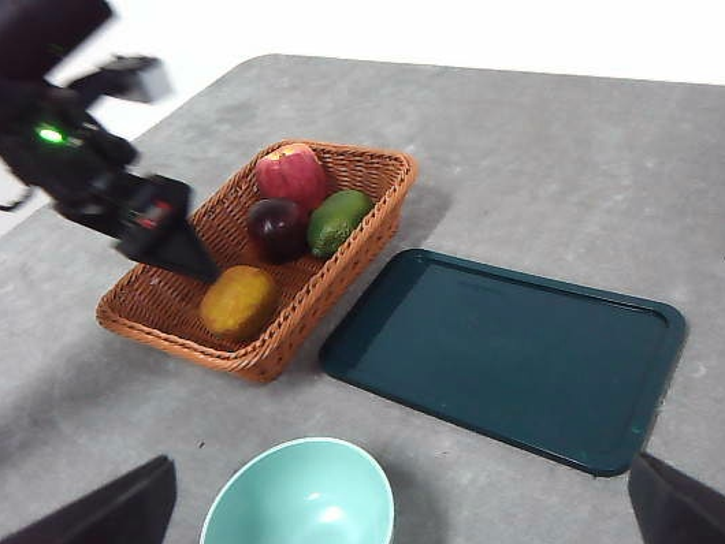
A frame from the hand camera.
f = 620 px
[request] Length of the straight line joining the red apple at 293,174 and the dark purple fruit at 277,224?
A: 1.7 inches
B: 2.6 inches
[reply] B
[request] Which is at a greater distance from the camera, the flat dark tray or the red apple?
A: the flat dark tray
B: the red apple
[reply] B
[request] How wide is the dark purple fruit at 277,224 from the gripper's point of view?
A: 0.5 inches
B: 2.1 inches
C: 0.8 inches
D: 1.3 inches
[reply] B
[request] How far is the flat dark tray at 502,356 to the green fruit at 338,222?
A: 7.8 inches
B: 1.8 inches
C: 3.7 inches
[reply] A
